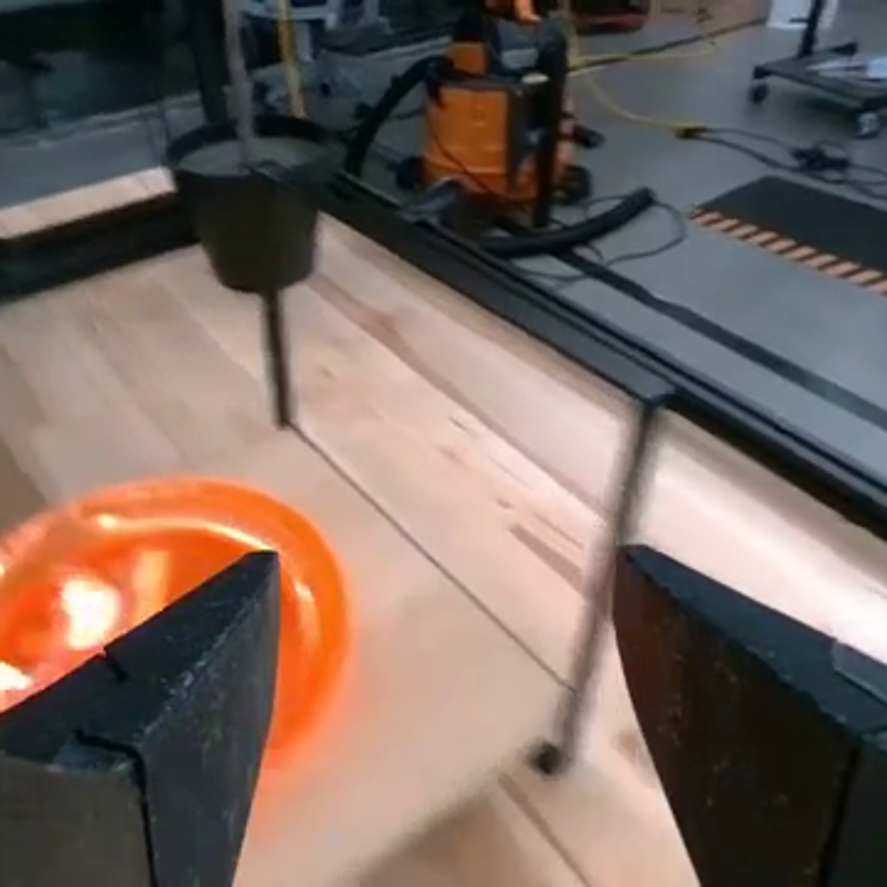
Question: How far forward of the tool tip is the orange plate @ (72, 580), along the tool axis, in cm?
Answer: 18.9

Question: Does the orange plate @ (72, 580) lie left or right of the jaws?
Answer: left

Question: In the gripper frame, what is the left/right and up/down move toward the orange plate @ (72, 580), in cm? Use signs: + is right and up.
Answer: [-13.4, -10.9]

